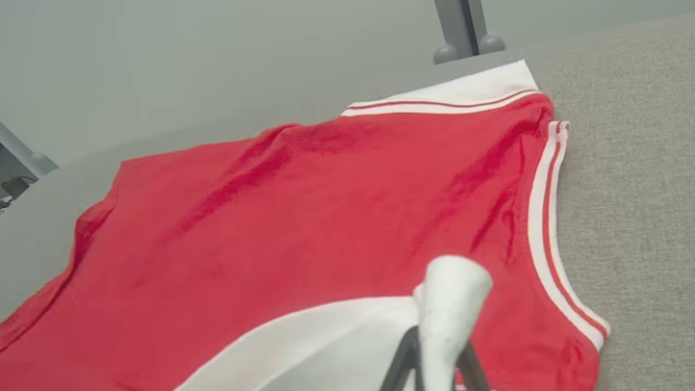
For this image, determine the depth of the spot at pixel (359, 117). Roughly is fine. 38 cm
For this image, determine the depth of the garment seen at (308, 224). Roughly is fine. 33 cm
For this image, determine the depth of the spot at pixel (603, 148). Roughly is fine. 29 cm
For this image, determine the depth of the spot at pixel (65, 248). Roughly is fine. 48 cm
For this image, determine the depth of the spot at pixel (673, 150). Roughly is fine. 26 cm
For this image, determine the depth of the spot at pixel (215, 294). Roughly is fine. 32 cm
